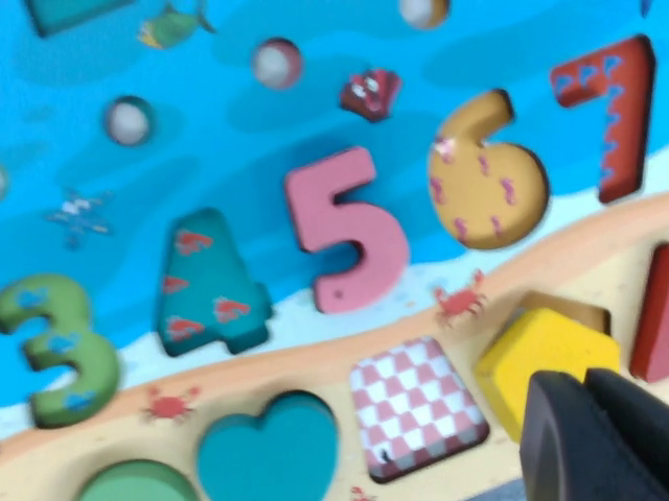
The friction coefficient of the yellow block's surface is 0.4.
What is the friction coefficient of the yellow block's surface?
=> The friction coefficient of the yellow block's surface is 0.4.
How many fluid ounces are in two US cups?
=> 16 fluid ounces
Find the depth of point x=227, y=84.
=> 16.6 centimeters
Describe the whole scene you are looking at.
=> You are looking down at a colourful children's puzzle board with a blue sea and a sandy beach painted on it. Number pieces sit across the water area, and shape pieces such as a heart and a checked block sit along the sand. A dark gripper reaches in at the lower right, next to a yellow block that is not sitting flat.
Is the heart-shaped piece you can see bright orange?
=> No, it's teal.
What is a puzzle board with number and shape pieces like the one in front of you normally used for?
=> It is normally used to help young children learn numbers and shapes by fitting pieces into matching slots.
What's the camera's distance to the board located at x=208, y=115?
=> 16.7 centimeters
